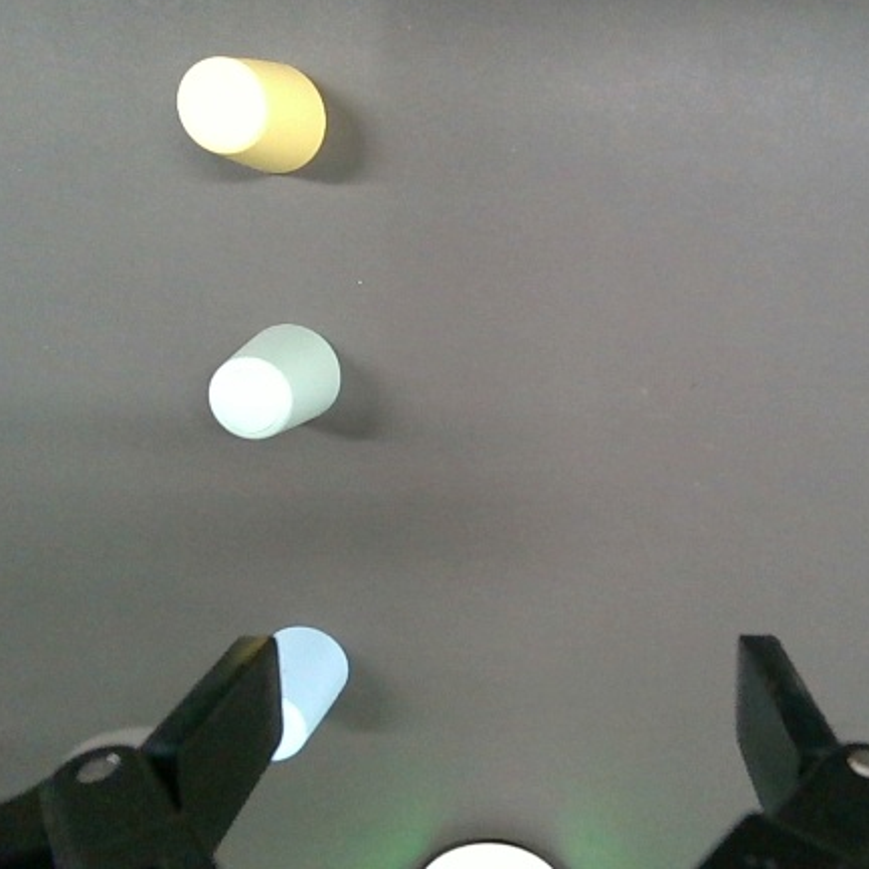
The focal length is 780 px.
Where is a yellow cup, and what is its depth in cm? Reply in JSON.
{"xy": [250, 109], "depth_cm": 47.0}
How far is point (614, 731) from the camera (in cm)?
66.9
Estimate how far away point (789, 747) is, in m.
0.114
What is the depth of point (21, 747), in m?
0.682
